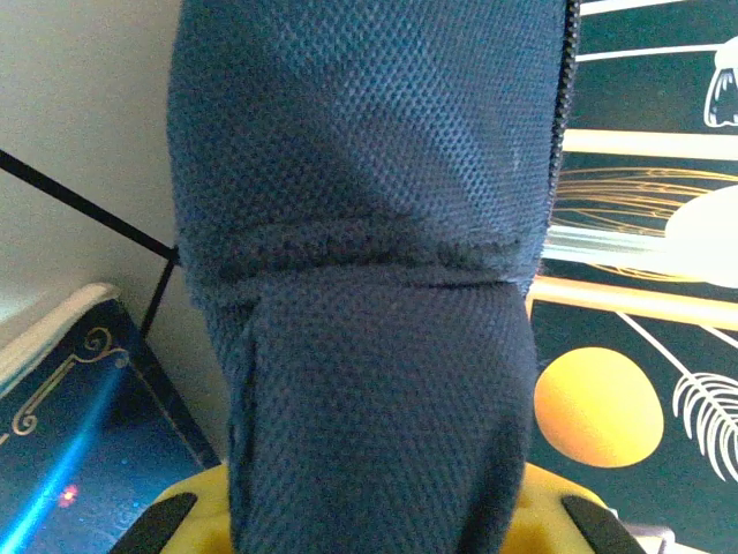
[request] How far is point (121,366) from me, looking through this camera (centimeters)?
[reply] About 13.3cm.
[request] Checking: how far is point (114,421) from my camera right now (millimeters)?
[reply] About 134mm.
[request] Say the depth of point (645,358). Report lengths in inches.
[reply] About 27.4in.
